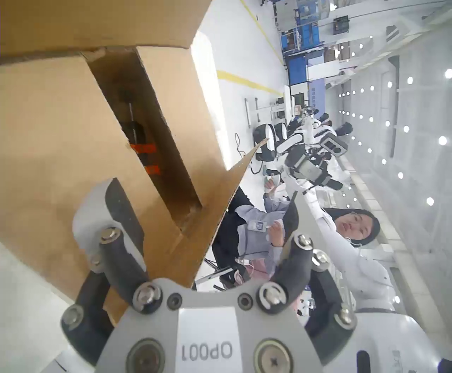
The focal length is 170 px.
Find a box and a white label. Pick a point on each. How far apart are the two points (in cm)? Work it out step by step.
Box: pixel (71, 60), depth: about 12.3 cm
White label: pixel (207, 333), depth: about 5.2 cm
Difference across the image: about 18.4 cm
Depth difference = 12.3 - 5.2 = 7.1 cm
Distance = sqrt(difference across the image^2 + depth difference^2) = sqrt(18.4^2 + 7.1^2) = 19.7 cm
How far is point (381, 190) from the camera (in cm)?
590.7
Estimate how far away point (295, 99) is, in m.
5.26
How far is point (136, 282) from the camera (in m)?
0.07
